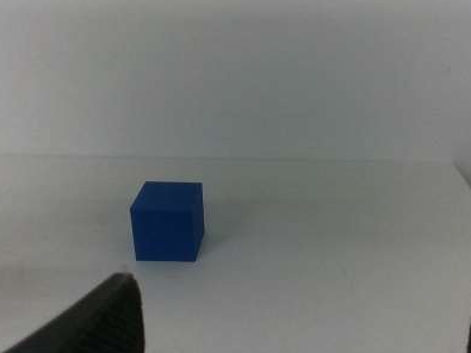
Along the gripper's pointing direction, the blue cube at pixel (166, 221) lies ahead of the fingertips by 29.6 centimetres.
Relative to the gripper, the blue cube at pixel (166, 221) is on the left.
